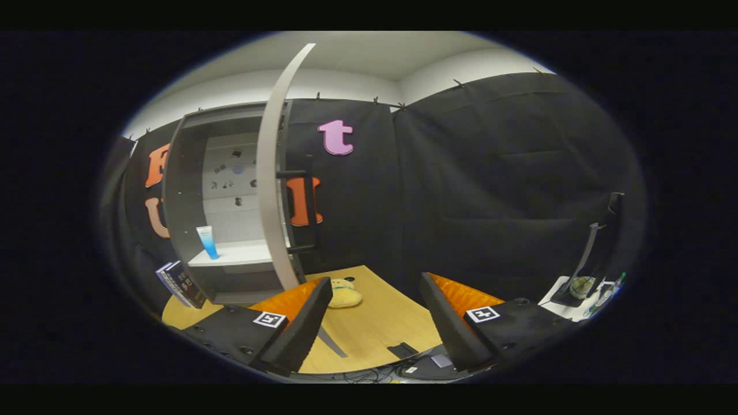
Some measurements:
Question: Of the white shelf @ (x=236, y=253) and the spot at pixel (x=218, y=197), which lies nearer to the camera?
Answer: The white shelf @ (x=236, y=253).

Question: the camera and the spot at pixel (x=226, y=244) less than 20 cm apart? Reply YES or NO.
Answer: NO.

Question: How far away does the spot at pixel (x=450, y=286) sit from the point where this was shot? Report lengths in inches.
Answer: Roughly 4.6 in.

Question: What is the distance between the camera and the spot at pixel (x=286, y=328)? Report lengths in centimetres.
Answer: Roughly 6.9 cm.

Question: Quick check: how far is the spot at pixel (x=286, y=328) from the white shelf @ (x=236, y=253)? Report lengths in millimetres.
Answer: Roughly 617 mm.

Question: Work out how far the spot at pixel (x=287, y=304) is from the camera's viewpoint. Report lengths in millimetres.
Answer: Roughly 95 mm.

